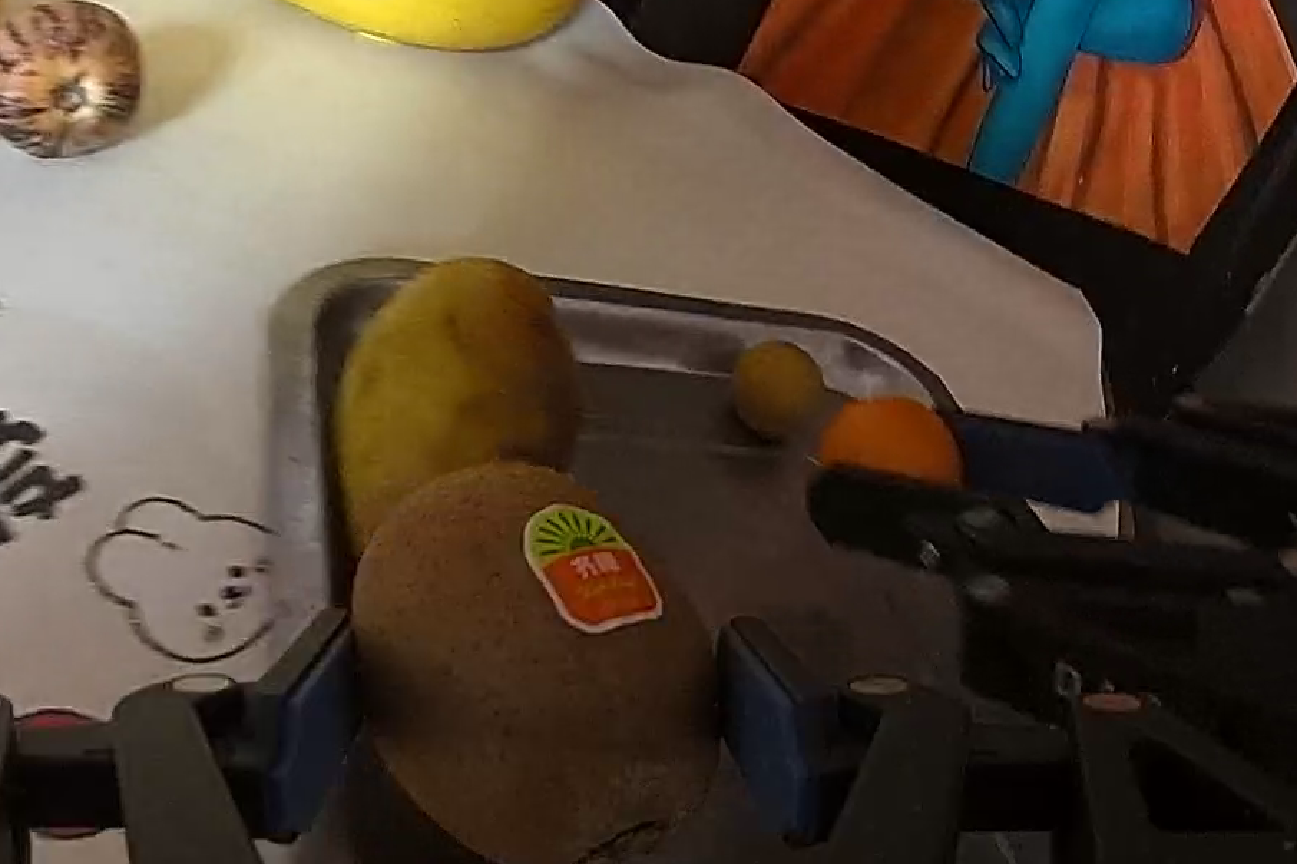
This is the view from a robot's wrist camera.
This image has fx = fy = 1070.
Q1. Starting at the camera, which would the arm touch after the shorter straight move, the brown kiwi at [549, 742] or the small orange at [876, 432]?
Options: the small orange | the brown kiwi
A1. the brown kiwi

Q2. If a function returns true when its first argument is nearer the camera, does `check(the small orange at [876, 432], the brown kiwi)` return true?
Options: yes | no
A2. no

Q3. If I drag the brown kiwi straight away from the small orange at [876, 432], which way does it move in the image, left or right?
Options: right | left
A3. left

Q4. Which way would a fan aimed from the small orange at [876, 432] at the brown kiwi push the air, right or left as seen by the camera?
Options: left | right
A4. left

